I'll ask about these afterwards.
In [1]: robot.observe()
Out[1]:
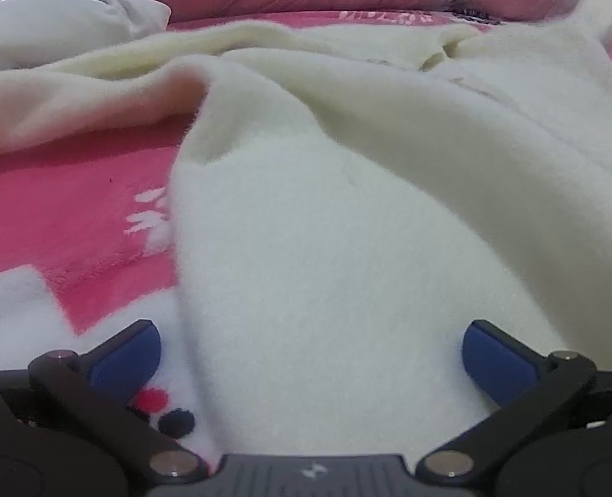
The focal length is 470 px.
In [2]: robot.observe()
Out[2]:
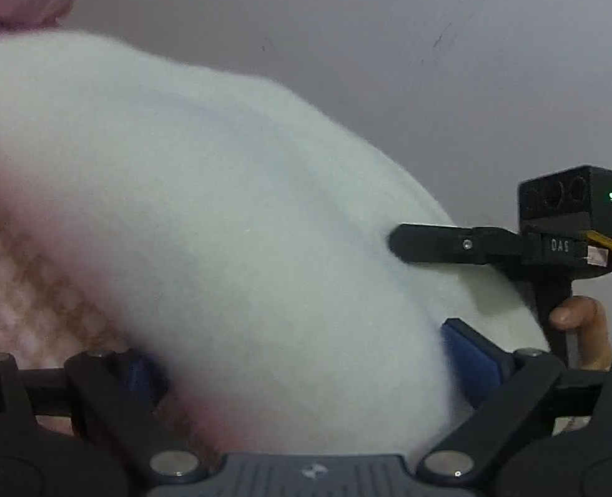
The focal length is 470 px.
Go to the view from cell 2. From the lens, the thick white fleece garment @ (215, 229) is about 116 mm away.
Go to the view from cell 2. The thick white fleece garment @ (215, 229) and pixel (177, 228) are 10 mm apart.
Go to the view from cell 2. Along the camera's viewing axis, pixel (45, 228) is 118 mm out.
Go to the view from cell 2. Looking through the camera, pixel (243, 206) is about 123 mm away.
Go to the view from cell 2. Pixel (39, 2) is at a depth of 447 mm.
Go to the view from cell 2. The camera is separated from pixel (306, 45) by 1024 mm.
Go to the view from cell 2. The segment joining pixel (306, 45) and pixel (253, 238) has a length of 1021 mm.
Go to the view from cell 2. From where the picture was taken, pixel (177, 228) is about 114 mm away.
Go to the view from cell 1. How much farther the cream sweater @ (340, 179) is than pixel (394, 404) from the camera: 83 mm.
